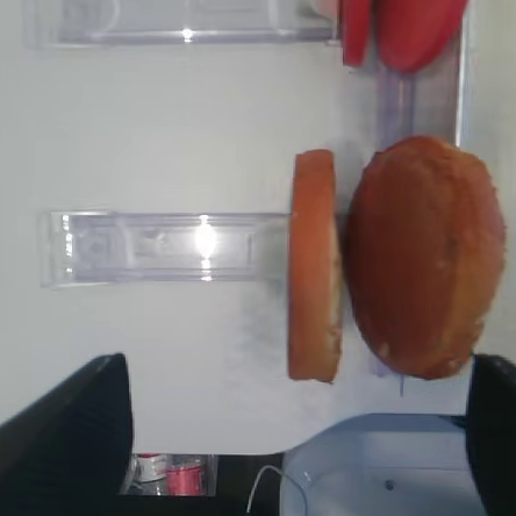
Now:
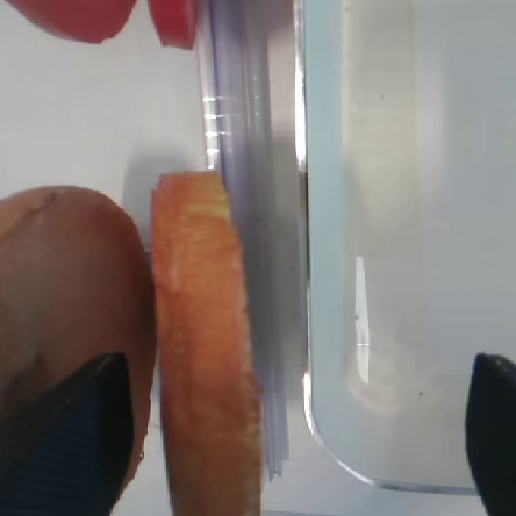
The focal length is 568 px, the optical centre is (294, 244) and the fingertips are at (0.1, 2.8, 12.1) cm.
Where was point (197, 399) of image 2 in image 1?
[480, 227]
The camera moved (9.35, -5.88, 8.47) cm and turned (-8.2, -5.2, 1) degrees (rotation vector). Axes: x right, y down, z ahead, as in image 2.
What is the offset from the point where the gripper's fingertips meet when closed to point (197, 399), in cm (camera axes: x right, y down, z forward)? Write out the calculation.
In image 1: (480, 227)
Lens distortion: small
Corrected for the turn = (480, 227) rotated by (8.2, 5.2, -1) degrees = (541, 139)
Parallax in x = 541 - 197 = 344 px
Pixels from centre = 541 - 294 = 247 px
Depth = (focal length * move right - pixels from centre * move ahead) / parallax = (568 * 9.35 - 247 * 8.47) / 344 = (5310.8 - 2092.09) / 344 = 3218.71 / 344 = 9.4 cm
Right of the camera = (x - centre x) * depth / focal length = (197 - 294) * 9.4 / 568 = -1.6 cm
Down from the camera = (y - centre y) * depth / focal length = (399 - 244) * 9.4 / 568 = 2.6 cm
Offset = (right, down, depth) - fingertips = (-1.6, 2.6, 9.4) - (0.1, 2.8, 12.1) = (-1.7, -0.2, -2.7) cm
Between the fingers? maybe
